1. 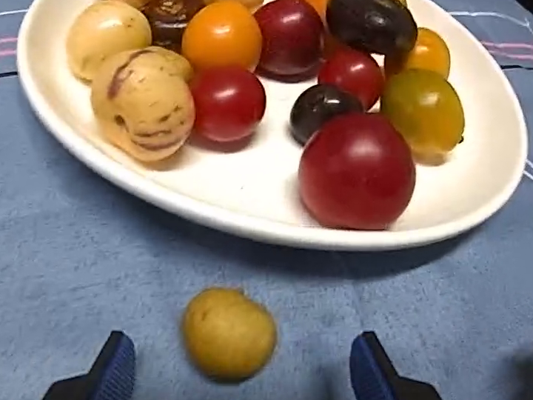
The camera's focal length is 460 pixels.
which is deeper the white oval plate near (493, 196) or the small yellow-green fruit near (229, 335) the white oval plate
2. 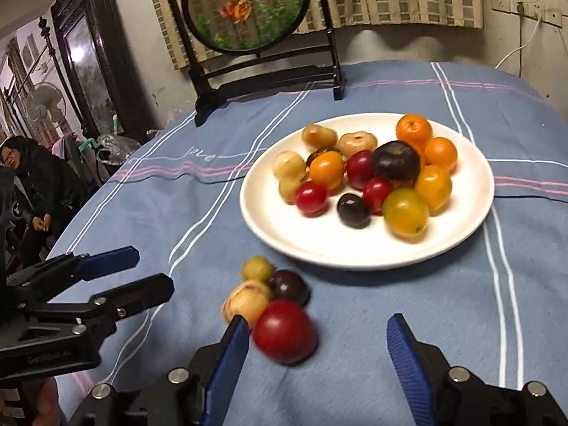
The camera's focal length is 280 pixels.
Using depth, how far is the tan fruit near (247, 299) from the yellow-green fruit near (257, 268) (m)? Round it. I'd say 0.04 meters.
